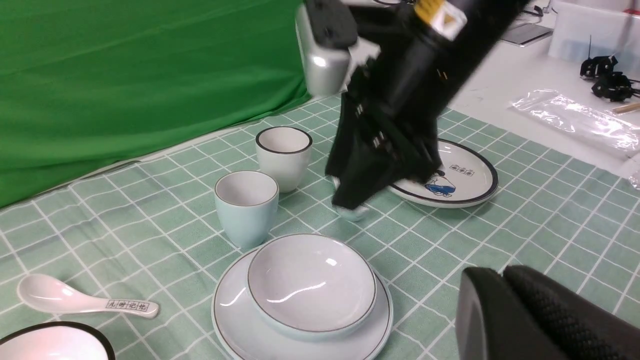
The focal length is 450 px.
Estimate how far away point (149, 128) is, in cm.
68.6
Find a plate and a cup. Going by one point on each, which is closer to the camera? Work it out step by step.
Plate: at (252, 341), depth ≈ 42.2 cm
Cup: at (245, 190), depth ≈ 54.3 cm
Compare the depths: 42.2 < 54.3
Closer to the camera: plate
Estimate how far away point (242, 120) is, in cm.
80.1
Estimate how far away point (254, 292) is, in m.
0.457
